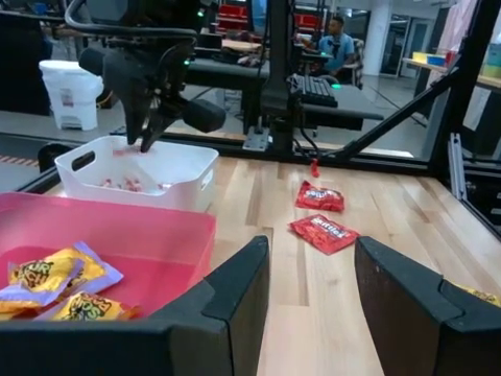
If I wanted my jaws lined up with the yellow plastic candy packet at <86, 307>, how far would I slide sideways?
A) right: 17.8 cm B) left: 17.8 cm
B) left: 17.8 cm

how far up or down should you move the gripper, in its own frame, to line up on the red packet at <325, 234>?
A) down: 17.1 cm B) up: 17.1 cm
A) down: 17.1 cm

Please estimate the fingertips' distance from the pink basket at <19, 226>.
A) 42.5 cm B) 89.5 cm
A) 42.5 cm

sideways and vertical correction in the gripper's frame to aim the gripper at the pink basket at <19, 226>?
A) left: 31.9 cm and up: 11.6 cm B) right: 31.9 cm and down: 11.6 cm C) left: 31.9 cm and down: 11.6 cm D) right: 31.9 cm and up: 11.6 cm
C) left: 31.9 cm and down: 11.6 cm

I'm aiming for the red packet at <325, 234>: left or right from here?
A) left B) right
B) right

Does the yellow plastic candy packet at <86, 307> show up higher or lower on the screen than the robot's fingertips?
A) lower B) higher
A) lower

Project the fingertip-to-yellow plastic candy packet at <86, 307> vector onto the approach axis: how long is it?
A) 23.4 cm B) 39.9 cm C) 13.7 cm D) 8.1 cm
C) 13.7 cm

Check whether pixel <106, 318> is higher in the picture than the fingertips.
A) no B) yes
A) no

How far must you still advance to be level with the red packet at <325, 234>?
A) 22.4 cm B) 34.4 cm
B) 34.4 cm

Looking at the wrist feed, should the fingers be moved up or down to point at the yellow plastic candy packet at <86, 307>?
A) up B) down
B) down

